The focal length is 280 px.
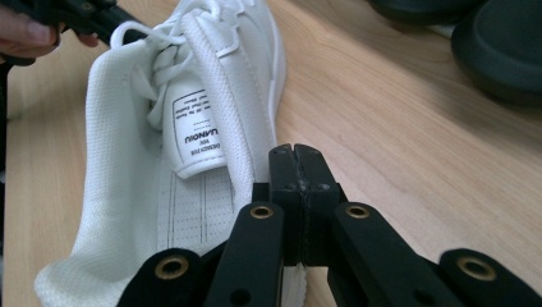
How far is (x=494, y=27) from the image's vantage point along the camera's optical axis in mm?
146

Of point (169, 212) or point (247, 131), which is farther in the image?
point (169, 212)

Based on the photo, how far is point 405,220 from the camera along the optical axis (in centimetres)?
14.6

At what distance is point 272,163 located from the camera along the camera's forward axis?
0.307 feet

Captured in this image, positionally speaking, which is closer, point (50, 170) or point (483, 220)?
point (483, 220)

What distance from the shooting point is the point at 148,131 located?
18.1 centimetres

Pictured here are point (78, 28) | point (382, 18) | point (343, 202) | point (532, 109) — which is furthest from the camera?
point (382, 18)

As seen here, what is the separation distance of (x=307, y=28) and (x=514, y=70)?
0.162m

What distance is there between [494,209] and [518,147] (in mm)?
40

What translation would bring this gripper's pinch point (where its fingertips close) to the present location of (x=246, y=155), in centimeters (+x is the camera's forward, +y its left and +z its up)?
(0.9, 1.9, 0.6)

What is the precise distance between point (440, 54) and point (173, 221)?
0.700ft

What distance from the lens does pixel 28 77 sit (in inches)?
14.17

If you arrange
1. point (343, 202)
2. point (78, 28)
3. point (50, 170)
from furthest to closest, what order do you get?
point (50, 170), point (78, 28), point (343, 202)

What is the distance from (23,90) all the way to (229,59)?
35.5 centimetres

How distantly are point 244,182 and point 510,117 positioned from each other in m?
0.158

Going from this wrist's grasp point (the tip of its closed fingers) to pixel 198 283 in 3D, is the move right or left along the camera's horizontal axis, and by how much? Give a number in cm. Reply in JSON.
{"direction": "left", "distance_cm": 2.3}

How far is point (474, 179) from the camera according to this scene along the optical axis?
5.78 inches

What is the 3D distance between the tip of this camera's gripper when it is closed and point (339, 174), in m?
0.067

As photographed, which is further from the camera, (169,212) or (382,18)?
(382,18)

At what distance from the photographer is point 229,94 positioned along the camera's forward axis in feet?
0.430

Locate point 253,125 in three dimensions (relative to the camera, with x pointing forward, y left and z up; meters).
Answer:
(0.135, 0.008, 0.013)

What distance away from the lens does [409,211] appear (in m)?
0.148

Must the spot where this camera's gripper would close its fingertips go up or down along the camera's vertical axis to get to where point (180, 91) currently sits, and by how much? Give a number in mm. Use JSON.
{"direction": "up", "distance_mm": 45}

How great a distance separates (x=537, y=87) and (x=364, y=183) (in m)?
0.091

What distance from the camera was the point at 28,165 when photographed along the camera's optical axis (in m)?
0.264

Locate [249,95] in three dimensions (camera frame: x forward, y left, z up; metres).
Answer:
(0.142, 0.010, 0.030)

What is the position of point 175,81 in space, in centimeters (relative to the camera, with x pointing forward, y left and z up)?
(17.8, 6.1, 4.6)
